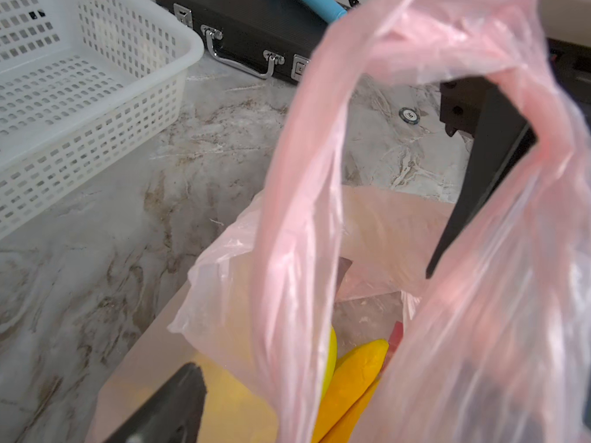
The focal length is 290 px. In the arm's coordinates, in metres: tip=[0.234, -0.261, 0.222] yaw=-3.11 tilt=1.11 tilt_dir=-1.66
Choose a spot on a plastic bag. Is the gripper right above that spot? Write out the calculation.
Plastic bag: at (482, 391)
Where the gripper would land: (272, 415)
Error right in the picture: about 0.029 m
Error up in the picture: about -0.008 m (as if seen from straight overhead; perspective puts the point's pixel above the landing spot)
Picture right, in the arm's axes = (cos(yaw), sin(yaw)) = (cos(-3.11), sin(-3.11)) = (-1.000, -0.032)
Picture up, in the arm's axes = (-sin(yaw), cos(yaw)) = (0.032, -1.000)
Move = error right * picture right + error up * picture up = 0.029 * (-1.000, -0.032) + (-0.008) * (0.032, -1.000) = (-0.029, 0.007) m
New position = tip + move = (0.234, -0.261) + (-0.029, 0.007) = (0.205, -0.254) m
Length of the move = sqrt((-0.029)^2 + 0.007^2) = 0.030 m
Lined up (within 0.02 m)? 0.030 >= 0.02, so no
